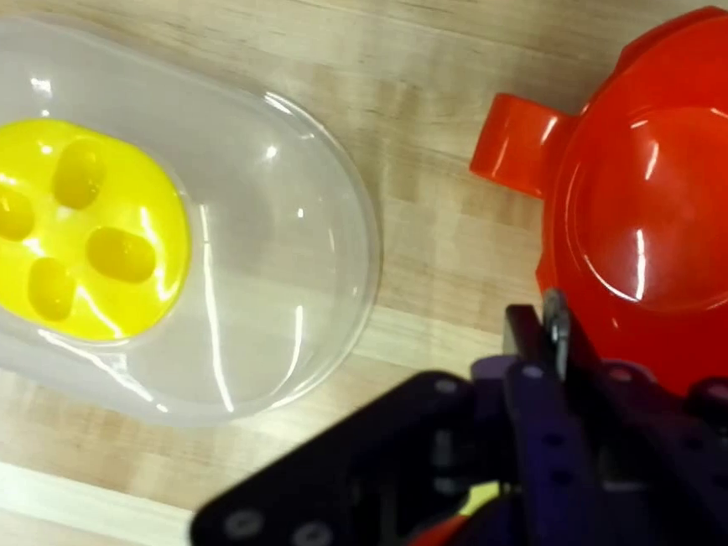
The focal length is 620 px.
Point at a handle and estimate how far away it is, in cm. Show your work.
Position in the image: (519, 144)
Edges: (506, 186), (536, 104)
Apparent span = sqrt((536 - 506)**2 + (186 - 104)**2) = 87 px
True span ~ 2.9 cm
Distance = focal length * true span / apparent span = 620 * 2.9 / 87 = 20.7 cm
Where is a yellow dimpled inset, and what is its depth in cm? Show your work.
Position in the image: (65, 228)
Edges: (31, 321), (102, 134)
Apparent span = sqrt((102 - 31)**2 + (321 - 134)**2) = 200 px
True span ~ 8.5 cm
Distance = focal length * true span / apparent span = 620 * 8.5 / 200 = 26.4 cm
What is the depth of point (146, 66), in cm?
27.6
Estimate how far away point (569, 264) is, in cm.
25.4
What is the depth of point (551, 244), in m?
0.208
